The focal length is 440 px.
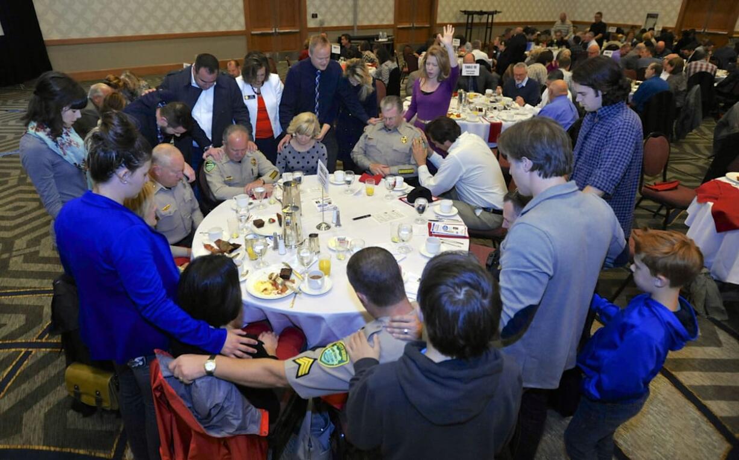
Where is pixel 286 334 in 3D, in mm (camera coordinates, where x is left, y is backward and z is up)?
(478, -2543, -597)

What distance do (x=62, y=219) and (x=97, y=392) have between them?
1301 millimetres

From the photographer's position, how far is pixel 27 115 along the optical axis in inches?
111

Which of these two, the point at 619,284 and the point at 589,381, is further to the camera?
the point at 619,284

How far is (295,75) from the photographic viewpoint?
480 cm

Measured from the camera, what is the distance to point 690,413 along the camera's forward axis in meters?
2.87

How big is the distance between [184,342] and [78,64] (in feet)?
42.7

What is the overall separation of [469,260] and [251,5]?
14631mm

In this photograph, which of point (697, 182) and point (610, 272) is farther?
point (697, 182)

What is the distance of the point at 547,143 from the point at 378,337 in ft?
3.28

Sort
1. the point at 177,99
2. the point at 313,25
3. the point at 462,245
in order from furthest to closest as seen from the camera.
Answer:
the point at 313,25
the point at 177,99
the point at 462,245

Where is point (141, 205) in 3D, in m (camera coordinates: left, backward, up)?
(1.15, -2.24, 0.12)

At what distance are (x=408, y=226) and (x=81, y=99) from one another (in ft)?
7.49

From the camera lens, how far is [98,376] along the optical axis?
2.51 m

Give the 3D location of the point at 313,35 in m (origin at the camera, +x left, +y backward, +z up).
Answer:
(1.86, -14.69, 6.44)

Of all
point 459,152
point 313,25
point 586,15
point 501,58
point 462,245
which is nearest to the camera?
point 462,245

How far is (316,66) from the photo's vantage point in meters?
4.78

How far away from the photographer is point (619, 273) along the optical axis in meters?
4.37

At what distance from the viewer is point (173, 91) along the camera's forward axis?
4.31 metres

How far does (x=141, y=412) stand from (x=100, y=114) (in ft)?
12.0

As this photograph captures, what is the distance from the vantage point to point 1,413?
2795 mm

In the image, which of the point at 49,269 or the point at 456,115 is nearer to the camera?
the point at 49,269

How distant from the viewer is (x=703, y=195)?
12.6ft
